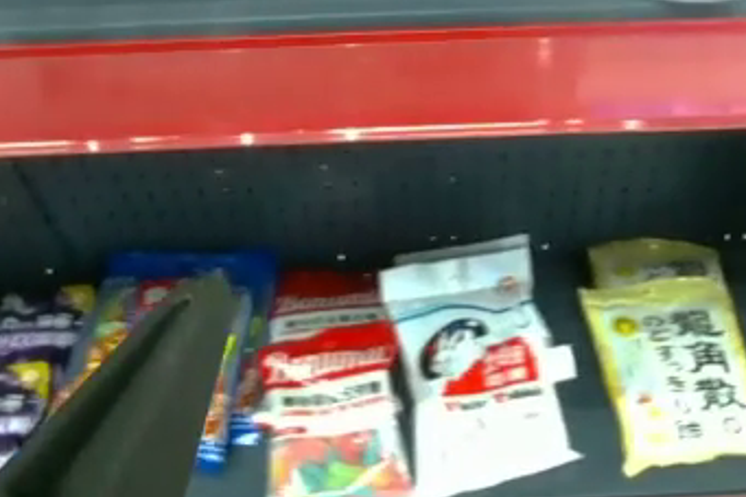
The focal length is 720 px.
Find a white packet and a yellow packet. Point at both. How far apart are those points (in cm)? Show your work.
White packet: at (473, 333), depth ≈ 64.3 cm
Yellow packet: at (666, 333), depth ≈ 66.3 cm
Offset in the image plane ≈ 17.8 cm
Depth offset = 66.3 − 64.3 = 2.0 cm
Total distance = √(offset in the image plane² + depth offset²) = √(17.8² + 2.0²) = 17.9 cm
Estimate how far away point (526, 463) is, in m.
0.60
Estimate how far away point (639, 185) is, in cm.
71.2
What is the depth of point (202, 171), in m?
0.67
